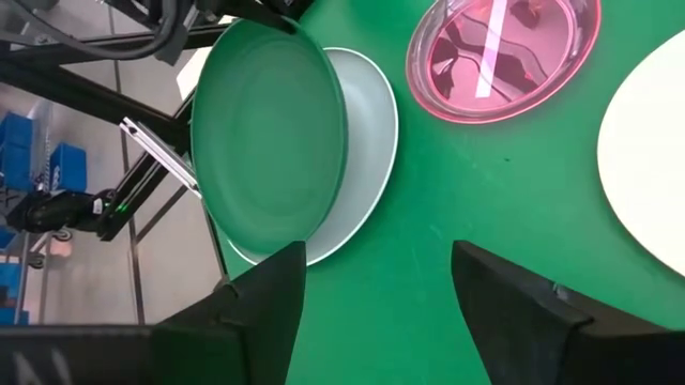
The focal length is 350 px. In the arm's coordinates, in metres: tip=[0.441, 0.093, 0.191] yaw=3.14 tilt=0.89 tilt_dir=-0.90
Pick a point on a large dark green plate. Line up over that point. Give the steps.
Large dark green plate: pixel (269, 128)
Going straight down, the gripper lands at: (515, 279)
Gap right in the picture ≈ -0.214 m
Gap up in the picture ≈ 0.164 m
Picture right, in the arm's axes = (cos(yaw), sin(yaw)) = (cos(3.14), sin(3.14)) = (-1.000, 0.002)
Picture up, in the arm's axes = (-sin(yaw), cos(yaw)) = (-0.002, -1.000)
Move = gap right × picture right + gap up × picture up = -0.214 × (-1.000, 0.002) + 0.164 × (-0.002, -1.000) = (0.214, -0.164) m
Target = tip + move = (0.441, 0.093) + (0.214, -0.164) = (0.655, -0.071) m
Length of the move = √(0.214² + (-0.164)²) = 0.270 m
Lined up to begin with (within 0.02 m)? 0.270 ≥ 0.02, so no
